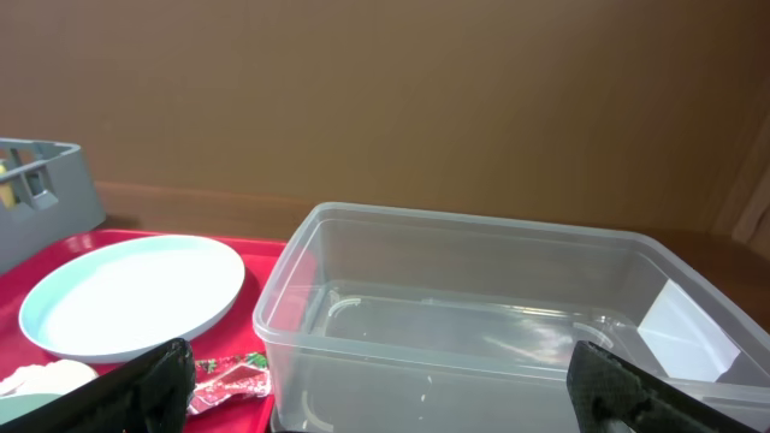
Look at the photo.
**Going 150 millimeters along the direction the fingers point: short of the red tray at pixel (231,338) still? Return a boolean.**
true

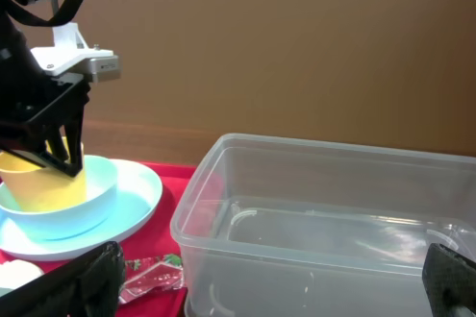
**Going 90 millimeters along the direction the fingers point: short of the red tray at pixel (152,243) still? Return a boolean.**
true

